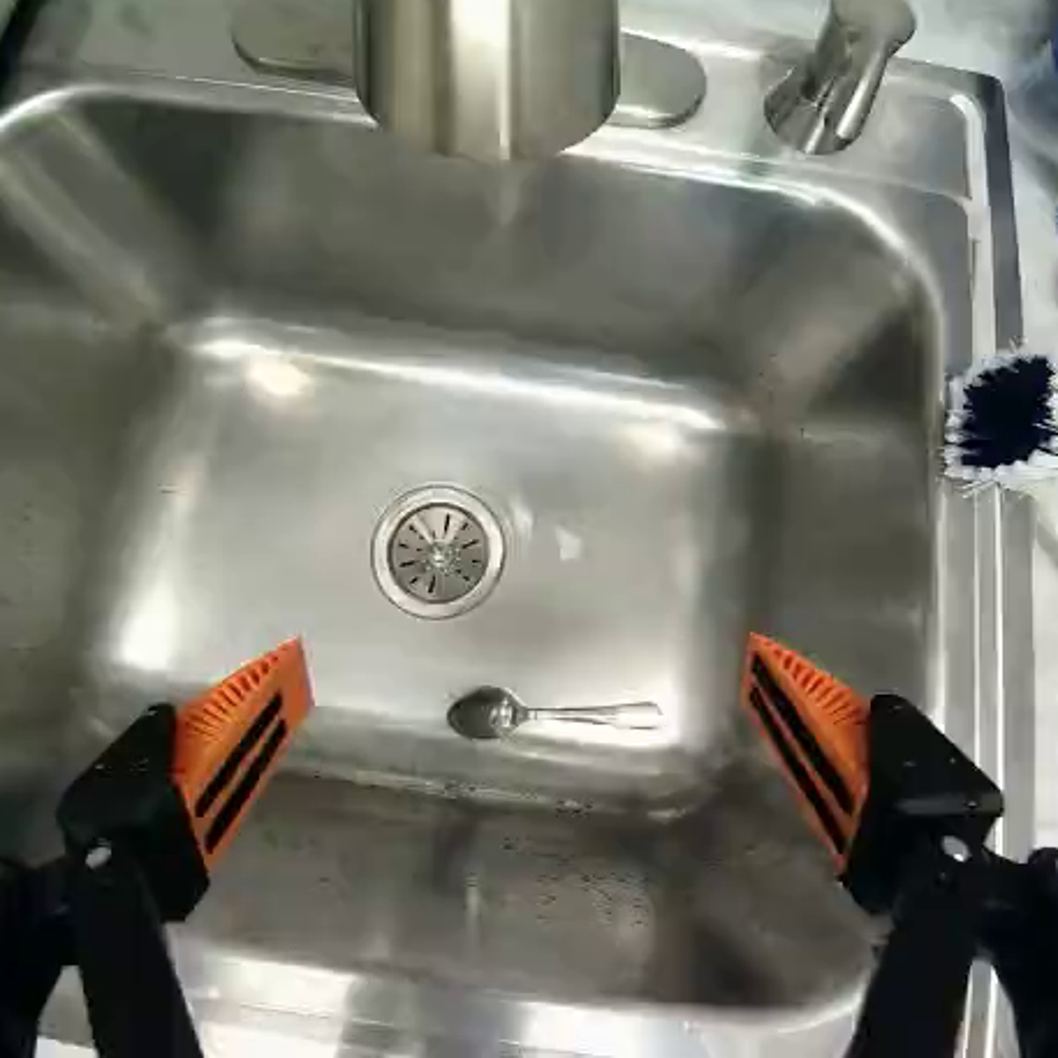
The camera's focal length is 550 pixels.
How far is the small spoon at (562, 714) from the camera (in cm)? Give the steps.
True span ≈ 16.6 cm
Endpoints: (447, 714), (660, 714)
Span in pixels = 660 - 447 = 213 px
Distance from the camera = focal length × true span / span in pixels = 550 × 16.6 / 213 = 42.9 cm
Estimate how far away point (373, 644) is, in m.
0.441
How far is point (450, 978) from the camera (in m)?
0.230
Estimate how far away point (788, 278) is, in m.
0.351
